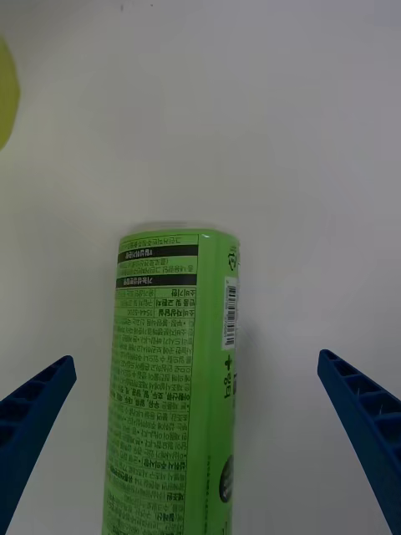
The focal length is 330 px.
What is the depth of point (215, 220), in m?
0.207
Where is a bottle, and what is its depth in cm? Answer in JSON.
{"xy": [172, 393], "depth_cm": 13.9}
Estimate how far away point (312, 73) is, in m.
0.218
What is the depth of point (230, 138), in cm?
21.4
